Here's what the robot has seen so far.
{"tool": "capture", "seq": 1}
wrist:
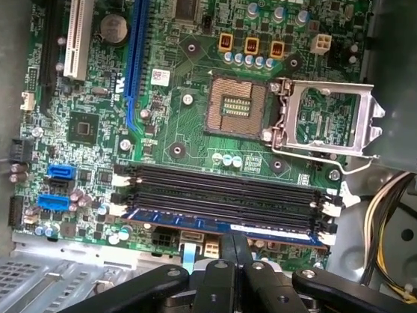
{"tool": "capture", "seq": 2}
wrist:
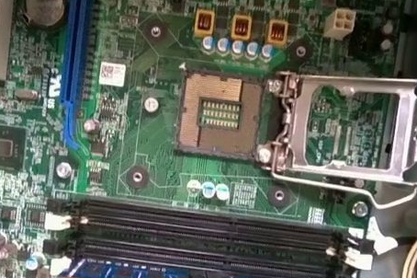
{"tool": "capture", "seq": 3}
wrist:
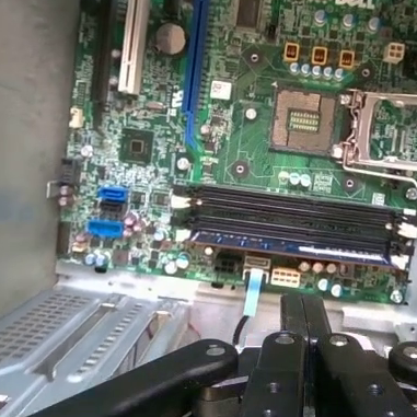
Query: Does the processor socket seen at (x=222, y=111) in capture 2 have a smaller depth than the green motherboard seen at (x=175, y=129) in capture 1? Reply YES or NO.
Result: YES
